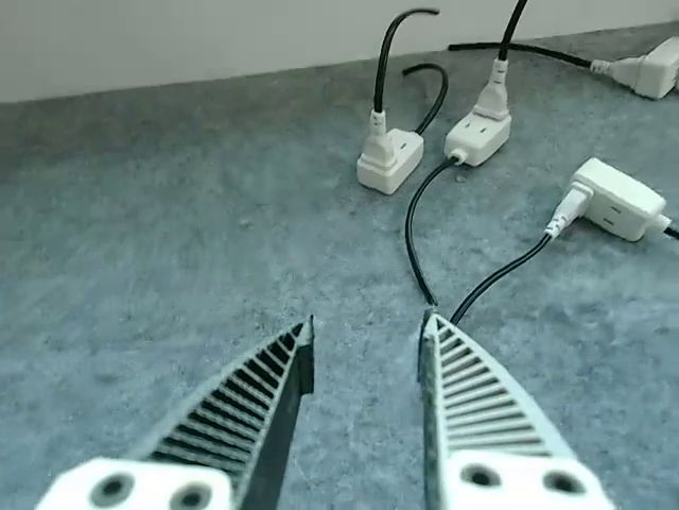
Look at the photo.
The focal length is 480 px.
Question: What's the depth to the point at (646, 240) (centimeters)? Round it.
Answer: Its depth is about 29 cm.

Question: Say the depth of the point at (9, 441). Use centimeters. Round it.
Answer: Roughly 25 cm from the viewpoint.

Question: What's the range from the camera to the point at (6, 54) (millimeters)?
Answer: I'd estimate 453 mm.

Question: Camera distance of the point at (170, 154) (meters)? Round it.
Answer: The depth is 0.39 m.

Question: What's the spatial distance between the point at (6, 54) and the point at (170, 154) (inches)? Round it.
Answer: About 9 in.

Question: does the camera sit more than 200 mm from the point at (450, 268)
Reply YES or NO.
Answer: YES

